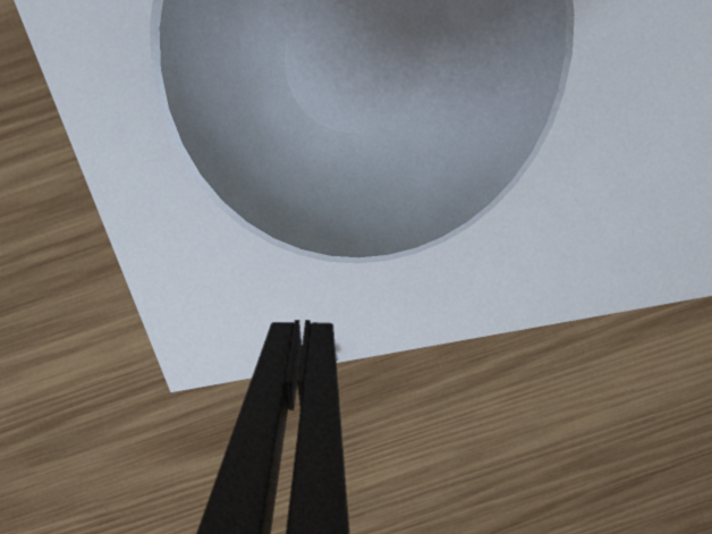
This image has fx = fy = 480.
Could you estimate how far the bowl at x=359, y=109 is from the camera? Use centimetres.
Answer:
22.5
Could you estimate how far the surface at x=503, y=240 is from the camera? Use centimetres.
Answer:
28.2
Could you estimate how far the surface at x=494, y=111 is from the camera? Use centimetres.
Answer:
21.4
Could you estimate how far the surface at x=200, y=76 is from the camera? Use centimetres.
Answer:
18.5
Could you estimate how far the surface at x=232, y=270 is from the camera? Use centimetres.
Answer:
26.1
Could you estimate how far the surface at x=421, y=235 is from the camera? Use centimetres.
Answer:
21.8
